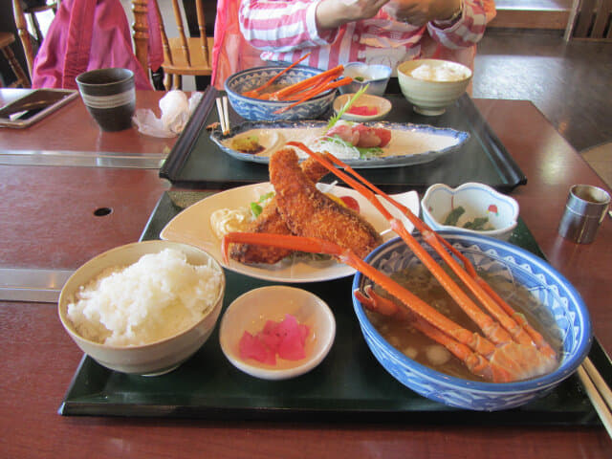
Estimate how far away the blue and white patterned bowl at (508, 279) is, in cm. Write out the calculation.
Endpoints: (358, 320), (591, 320)
Physical size: about 17.3 cm
Apparent size = 591 - 358 = 233 px
Focal length: about 470 px
Distance from the camera = focal length * physical size / apparent size = 470 * 17.3 / 233 = 34.9 cm
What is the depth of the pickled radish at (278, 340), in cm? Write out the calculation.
Endpoints: (238, 348), (309, 334)
Physical size: about 6.1 cm
Apparent size = sqrt((309 - 238)^2 + (348 - 334)^2) = 72 px
Distance from the camera = focal length * physical size / apparent size = 470 * 6.1 / 72 = 39.8 cm
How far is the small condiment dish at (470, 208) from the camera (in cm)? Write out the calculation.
Endpoints: (421, 201), (519, 216)
Physical size: about 10.9 cm
Apparent size = sqrt((519 - 421)^2 + (216 - 201)^2) = 99 px
Distance from the camera = focal length * physical size / apparent size = 470 * 10.9 / 99 = 51.7 cm
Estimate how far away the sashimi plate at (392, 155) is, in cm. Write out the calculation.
Endpoints: (210, 138), (469, 138)
Physical size: about 38.6 cm
Apparent size = 469 - 210 = 259 px
Distance from the camera = focal length * physical size / apparent size = 470 * 38.6 / 259 = 70.0 cm
